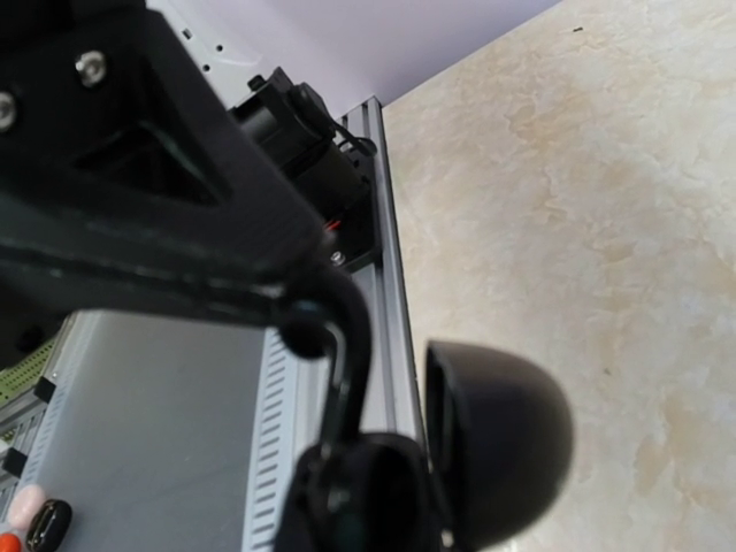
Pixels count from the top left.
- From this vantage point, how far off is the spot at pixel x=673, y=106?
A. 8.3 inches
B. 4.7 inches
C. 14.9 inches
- C
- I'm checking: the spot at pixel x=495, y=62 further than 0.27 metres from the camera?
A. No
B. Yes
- B
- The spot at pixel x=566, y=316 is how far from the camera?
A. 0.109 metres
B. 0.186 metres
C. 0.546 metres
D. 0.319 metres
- D
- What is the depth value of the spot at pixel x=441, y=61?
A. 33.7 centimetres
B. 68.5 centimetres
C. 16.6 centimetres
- B
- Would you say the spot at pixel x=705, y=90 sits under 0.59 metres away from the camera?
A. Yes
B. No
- A
